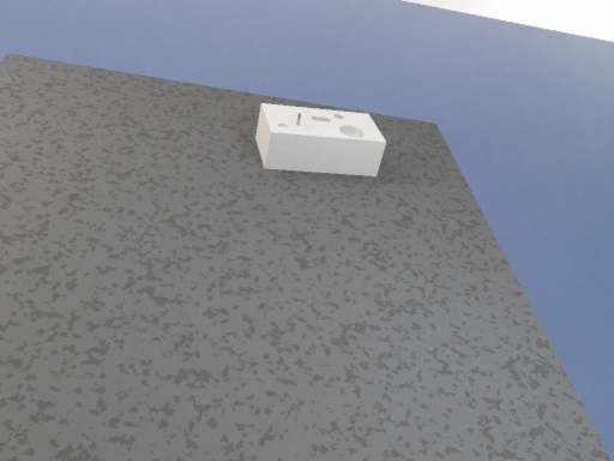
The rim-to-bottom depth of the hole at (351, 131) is 0.011 m.
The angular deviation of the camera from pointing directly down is 57 degrees.
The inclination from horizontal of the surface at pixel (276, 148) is 90 degrees.
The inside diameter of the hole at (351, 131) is 0.041 m.
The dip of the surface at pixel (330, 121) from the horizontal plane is 2 degrees.
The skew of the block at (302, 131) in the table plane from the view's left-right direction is 12 degrees.
